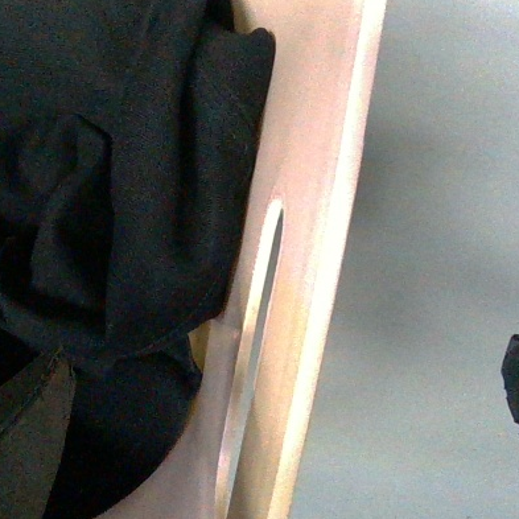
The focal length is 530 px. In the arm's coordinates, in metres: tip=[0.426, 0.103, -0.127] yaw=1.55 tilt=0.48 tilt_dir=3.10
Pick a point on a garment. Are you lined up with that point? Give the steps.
Garment: at (64, 144)
Going straight down, the gripper lands at: (271, 354)
Gap right in the picture ≈ -0.074 m
Gap up in the picture ≈ 0.053 m
Picture right, in the arm's axes = (cos(yaw), sin(yaw)) = (cos(1.55), sin(1.55)) = (0.021, 1.000)
Picture up, in the arm's axes = (-sin(yaw), cos(yaw)) = (-1.000, 0.021)
Move = gap right * picture right + gap up * picture up = -0.074 * (0.021, 1.000) + 0.053 * (-1.000, 0.021) = (-0.055, -0.073) m
Goal = tip + move = (0.426, 0.103) + (-0.055, -0.073) = (0.371, 0.030) m
Length of the move = sqrt((-0.055)^2 + (-0.073)^2) = 0.091 m
Lined up (within 0.02 m)? 0.091 >= 0.02, so no
